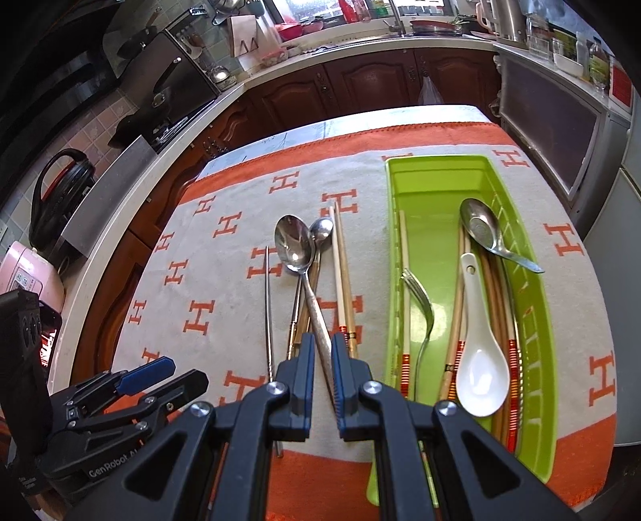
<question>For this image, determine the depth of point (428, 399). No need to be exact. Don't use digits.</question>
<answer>one hundred fifty-two millimetres</answer>
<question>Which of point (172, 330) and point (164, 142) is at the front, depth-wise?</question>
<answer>point (172, 330)</answer>
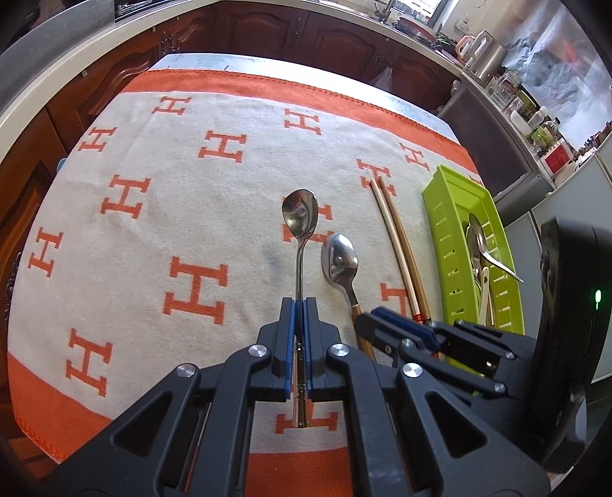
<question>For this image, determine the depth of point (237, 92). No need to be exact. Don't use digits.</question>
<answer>two hundred seventy-two millimetres</answer>
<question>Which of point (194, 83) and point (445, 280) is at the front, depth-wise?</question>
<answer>point (445, 280)</answer>
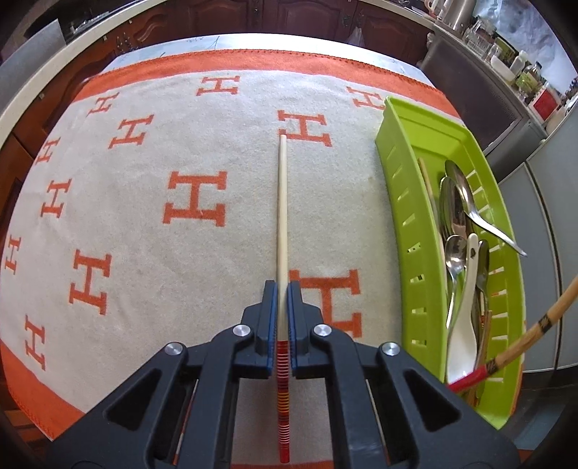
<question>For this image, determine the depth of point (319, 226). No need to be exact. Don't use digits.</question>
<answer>one hundred fifty millimetres</answer>
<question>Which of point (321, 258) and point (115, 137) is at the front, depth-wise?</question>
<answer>point (321, 258)</answer>
